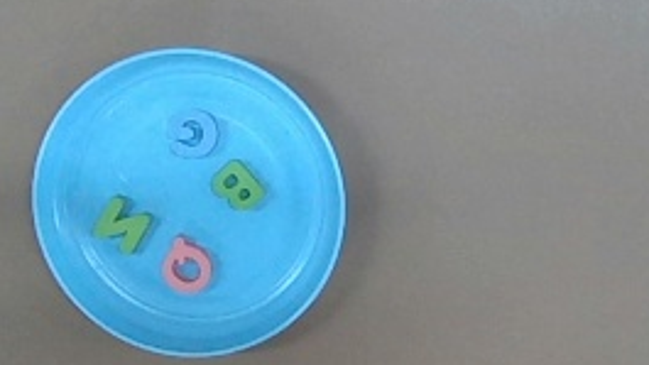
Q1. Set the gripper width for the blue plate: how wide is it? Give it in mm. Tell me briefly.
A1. The width of the blue plate is 197 mm.

